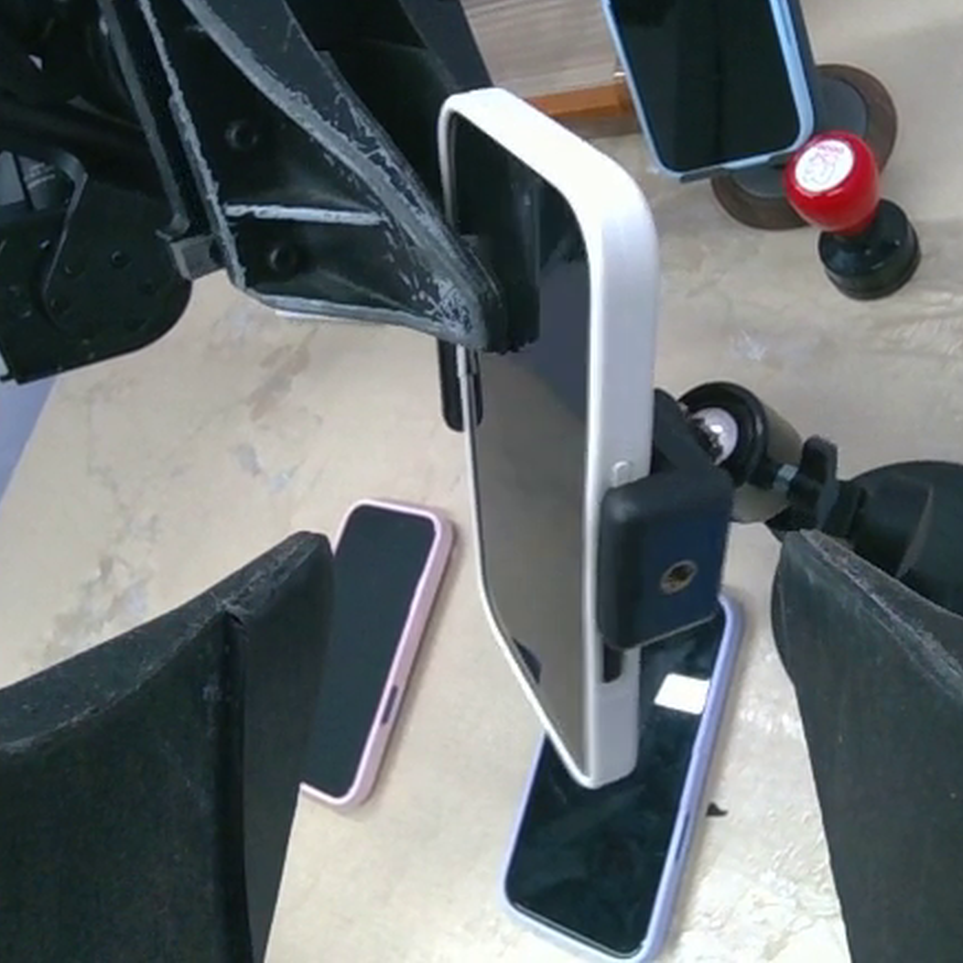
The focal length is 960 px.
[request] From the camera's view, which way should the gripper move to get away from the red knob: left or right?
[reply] left
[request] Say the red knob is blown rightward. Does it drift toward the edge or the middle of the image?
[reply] the edge
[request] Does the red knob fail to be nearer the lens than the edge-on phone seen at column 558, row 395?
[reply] yes
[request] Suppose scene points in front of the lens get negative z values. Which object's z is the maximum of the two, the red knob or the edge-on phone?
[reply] the edge-on phone
